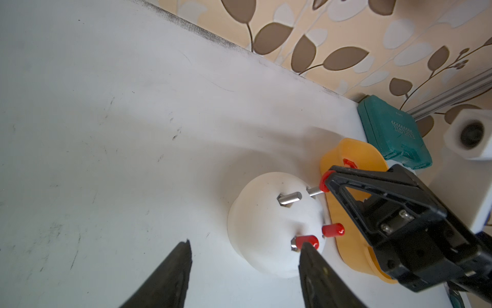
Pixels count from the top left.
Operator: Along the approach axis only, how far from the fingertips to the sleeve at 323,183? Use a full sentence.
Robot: Along the gripper's pointing direction, the sleeve at 323,183 lies ahead of the fingertips by 0.09 m.
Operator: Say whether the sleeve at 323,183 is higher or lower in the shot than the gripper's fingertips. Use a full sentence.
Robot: In the shot, the sleeve at 323,183 appears higher than the gripper's fingertips.
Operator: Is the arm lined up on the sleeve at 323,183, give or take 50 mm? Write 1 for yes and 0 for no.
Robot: 0
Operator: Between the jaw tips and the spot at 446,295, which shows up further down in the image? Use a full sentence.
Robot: In the image, the spot at 446,295 appears further down.
